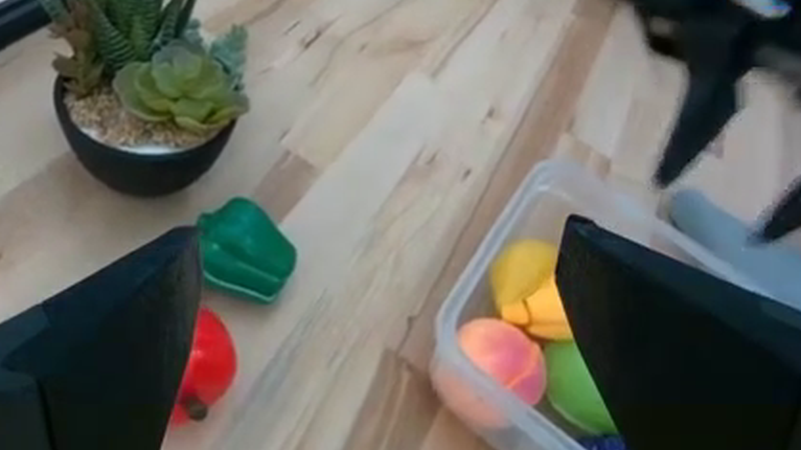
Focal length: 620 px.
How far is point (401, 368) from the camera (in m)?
0.339
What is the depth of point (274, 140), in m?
0.427
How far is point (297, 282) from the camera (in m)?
0.359
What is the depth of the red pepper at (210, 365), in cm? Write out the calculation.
Actual size: about 4.3 cm
Endpoints: (196, 420), (222, 322)
Size in pixels = sqrt((222 - 196)^2 + (420 - 322)^2) = 101 px
Depth = focal length * actual size / size in pixels = 620 * 4.3 / 101 = 26.4 cm
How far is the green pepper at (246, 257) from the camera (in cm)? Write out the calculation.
Actual size: about 5.7 cm
Endpoints: (203, 214), (279, 290)
Size in pixels = sqrt((279 - 203)^2 + (290 - 214)^2) = 107 px
Depth = focal length * actual size / size in pixels = 620 * 5.7 / 107 = 33.0 cm
